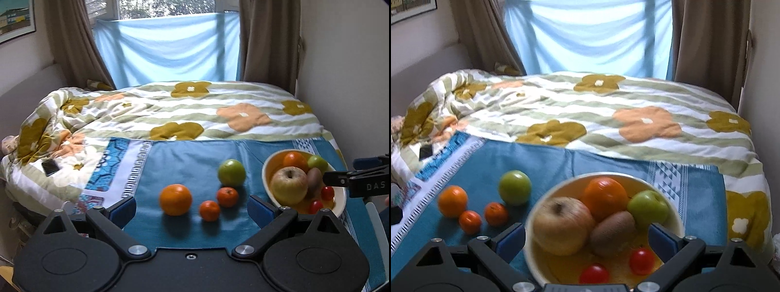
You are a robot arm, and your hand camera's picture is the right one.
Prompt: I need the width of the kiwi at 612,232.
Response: 4.2 cm

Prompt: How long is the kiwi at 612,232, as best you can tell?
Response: 6.0 cm

